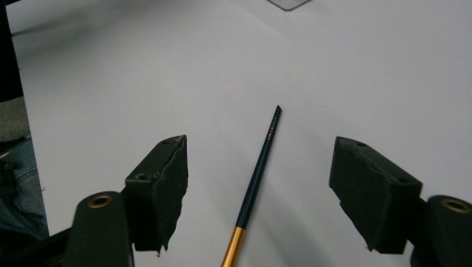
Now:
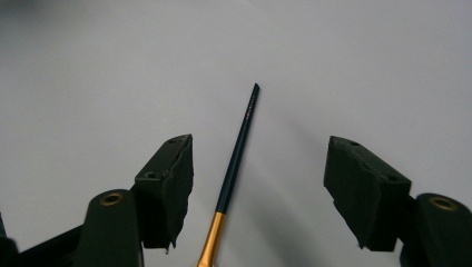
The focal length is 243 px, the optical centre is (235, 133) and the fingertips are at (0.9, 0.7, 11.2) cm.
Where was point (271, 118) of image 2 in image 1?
[292, 139]
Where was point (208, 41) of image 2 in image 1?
[235, 65]
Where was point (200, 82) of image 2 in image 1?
[226, 103]
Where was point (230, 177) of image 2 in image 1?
[251, 193]
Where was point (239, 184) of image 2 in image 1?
[260, 200]
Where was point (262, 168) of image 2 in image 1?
[282, 186]
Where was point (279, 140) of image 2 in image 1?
[300, 160]
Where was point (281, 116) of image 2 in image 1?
[302, 137]
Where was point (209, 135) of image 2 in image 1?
[232, 153]
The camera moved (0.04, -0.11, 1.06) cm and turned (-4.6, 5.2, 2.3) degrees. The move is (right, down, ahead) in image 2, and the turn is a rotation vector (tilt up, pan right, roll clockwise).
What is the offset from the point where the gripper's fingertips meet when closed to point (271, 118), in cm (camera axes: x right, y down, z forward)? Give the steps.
Match in image 1: (292, 139)
Lens distortion: small
Corrected for the turn = (292, 139) rotated by (4.6, -5.2, -2.3) degrees = (269, 118)
Shift in x = 269 - 271 = -2 px, too small to triangulate
Depth ≈ 18.9 cm
Right of the camera = (x - centre x) * depth / focal length = (271 - 235) * 18.9 / 243 = 2.8 cm
Down from the camera = (y - centre y) * depth / focal length = (118 - 133) * 18.9 / 243 = -1.2 cm
Offset = (right, down, depth) - fingertips = (2.8, -1.2, 18.9) - (0.9, 0.7, 11.2) = (1.9, -1.9, 7.7) cm
Between the fingers? no
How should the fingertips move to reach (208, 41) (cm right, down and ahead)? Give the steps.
Match in image 1: (235, 65)
Lens distortion: small
Corrected for the turn = (235, 65) rotated by (4.6, -5.2, -2.3) degrees = (209, 44)
Shift in y = 44 - 41 = 3 px, too small to triangulate
Depth ≈ 23.8 cm
Right of the camera = (x - centre x) * depth / focal length = (208 - 235) * 23.8 / 243 = -2.6 cm
Down from the camera = (y - centre y) * depth / focal length = (41 - 133) * 23.8 / 243 = -9.0 cm
Offset = (right, down, depth) - fingertips = (-2.6, -9.0, 23.8) - (0.9, 0.7, 11.2) = (-3.5, -9.7, 12.6) cm
Between the fingers? no
